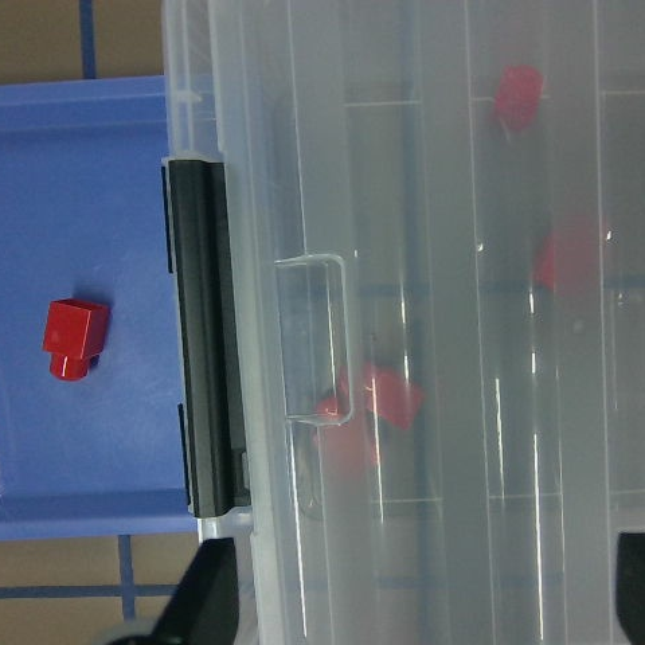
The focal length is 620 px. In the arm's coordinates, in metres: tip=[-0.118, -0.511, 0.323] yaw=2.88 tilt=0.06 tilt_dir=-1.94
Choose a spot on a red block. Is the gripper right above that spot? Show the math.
Red block: pixel (74, 335)
Going straight down, the gripper lands at: (391, 374)
Gap right in the image ≈ -0.231 m
Gap up in the image ≈ 0.036 m
Image right, in the arm's axes = (cos(yaw), sin(yaw)) = (cos(2.88), sin(2.88)) = (-0.966, 0.259)
Image up, in the arm's axes = (-sin(yaw), cos(yaw)) = (-0.259, -0.966)
Move = gap right × image right + gap up × image up = -0.231 × (-0.966, 0.259) + 0.036 × (-0.259, -0.966) = (0.214, -0.095) m
Target = tip + move = (-0.118, -0.511) + (0.214, -0.095) = (0.096, -0.606) m
Distance to move = √(0.214² + (-0.095)²) = 0.234 m
Lined up (within 0.02 m)? 0.234 ≥ 0.02, so no
